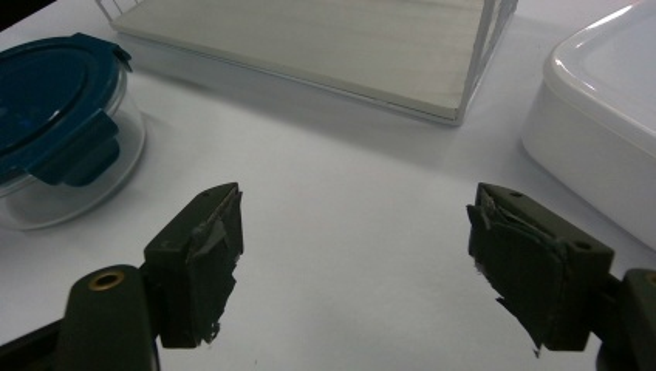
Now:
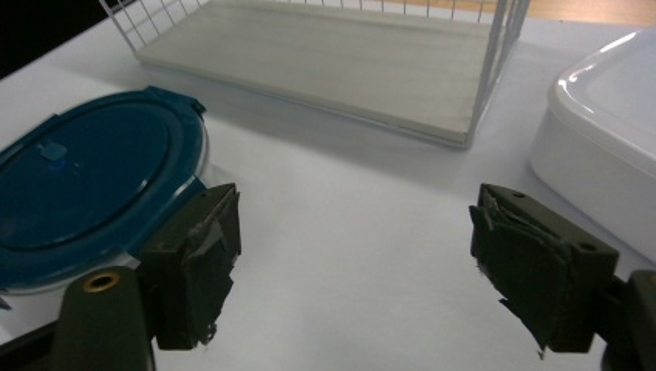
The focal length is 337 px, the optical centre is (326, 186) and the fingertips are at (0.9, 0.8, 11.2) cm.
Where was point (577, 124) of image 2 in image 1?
[574, 99]
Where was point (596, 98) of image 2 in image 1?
[594, 72]
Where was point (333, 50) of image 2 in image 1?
[321, 22]
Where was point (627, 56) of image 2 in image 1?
[623, 30]
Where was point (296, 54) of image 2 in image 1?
[282, 26]
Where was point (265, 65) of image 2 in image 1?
[248, 37]
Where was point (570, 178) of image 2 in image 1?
[563, 157]
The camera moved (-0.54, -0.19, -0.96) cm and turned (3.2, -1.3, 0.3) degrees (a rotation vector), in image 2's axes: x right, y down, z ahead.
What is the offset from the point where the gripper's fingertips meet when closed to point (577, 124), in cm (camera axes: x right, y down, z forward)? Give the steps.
In image 1: (574, 99)
Lens distortion: small
Without the rotation = (574, 99) rotated by (-3.2, 1.3, -0.3) degrees = (582, 116)
Parallax in y = 116 − 124 = -8 px, too small to triangulate
Depth by eye ≈ 16.7 cm
Right of the camera ≈ 12.6 cm
Down from the camera ≈ -3.1 cm
From the fingertips = (right, down, depth) − fingertips = (12.6, -3.1, 16.7) − (0.9, 0.8, 11.2) = (11.7, -3.9, 5.5) cm
Between the fingers? no
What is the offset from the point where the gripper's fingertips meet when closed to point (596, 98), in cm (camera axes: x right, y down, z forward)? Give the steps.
In image 1: (594, 72)
Lens distortion: small
Without the rotation = (594, 72) rotated by (-3.2, 1.3, -0.3) degrees = (601, 89)
Parallax in y = 89 − 98 = -9 px, too small to triangulate
Depth by eye ≈ 18.0 cm
Right of the camera ≈ 14.6 cm
Down from the camera ≈ -4.8 cm
From the fingertips = (right, down, depth) − fingertips = (14.6, -4.8, 18.0) − (0.9, 0.8, 11.2) = (13.7, -5.6, 6.8) cm
Between the fingers? no
